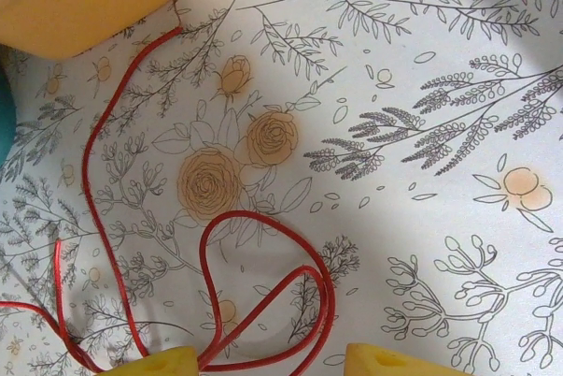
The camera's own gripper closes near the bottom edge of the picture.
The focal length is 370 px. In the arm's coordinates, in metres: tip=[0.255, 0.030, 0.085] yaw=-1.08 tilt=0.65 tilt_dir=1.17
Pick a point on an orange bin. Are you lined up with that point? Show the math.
Orange bin: at (47, 28)
Spot straight below the gripper: (341, 312)
Offset right in the picture: about -0.141 m
Offset up in the picture: about 0.145 m
Picture right, in the arm's axes = (cos(yaw), sin(yaw)) = (cos(-1.08), sin(-1.08)) = (0.471, -0.882)
Picture up, in the arm's axes = (-sin(yaw), cos(yaw)) = (0.882, 0.471)
Move = offset right * picture right + offset up * picture up = -0.141 * (0.471, -0.882) + 0.145 * (0.882, 0.471) = (0.061, 0.193) m
Goal = tip + move = (0.255, 0.030) + (0.061, 0.193) = (0.316, 0.223) m
Distance to move = sqrt(0.061^2 + 0.193^2) = 0.202 m
Lined up (within 0.02 m)? 0.202 >= 0.02, so no
